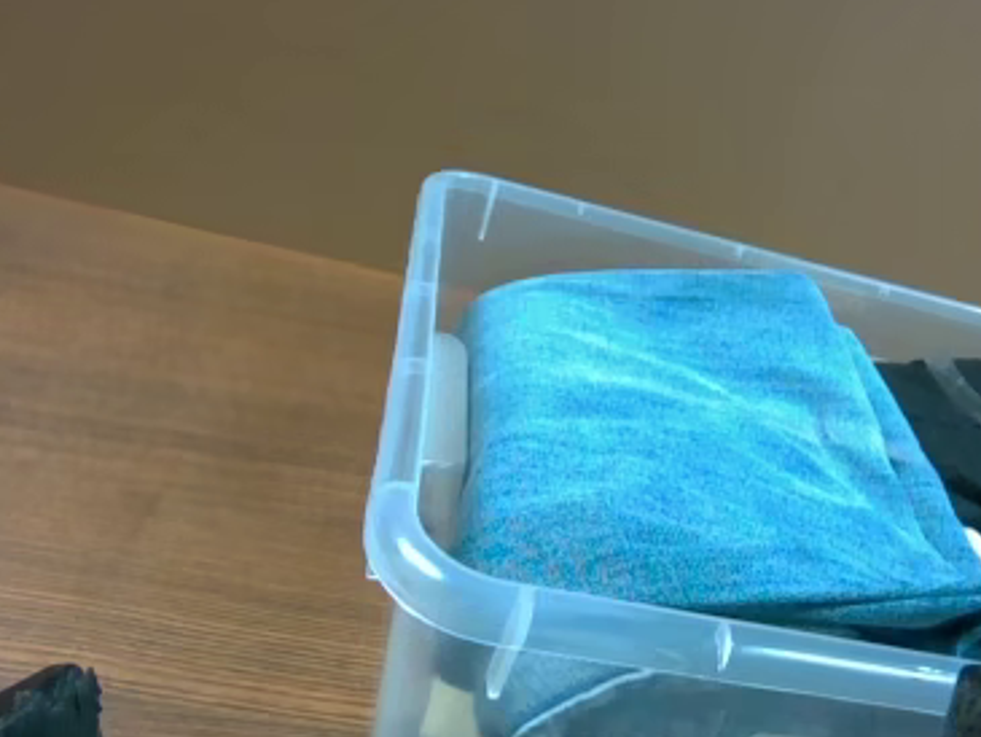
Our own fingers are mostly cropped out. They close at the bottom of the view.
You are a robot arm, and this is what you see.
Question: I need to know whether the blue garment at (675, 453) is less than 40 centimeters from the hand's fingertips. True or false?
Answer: true

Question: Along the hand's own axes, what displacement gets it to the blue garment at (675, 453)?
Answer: 4.5 centimeters right, 6.0 centimeters down and 16.3 centimeters forward

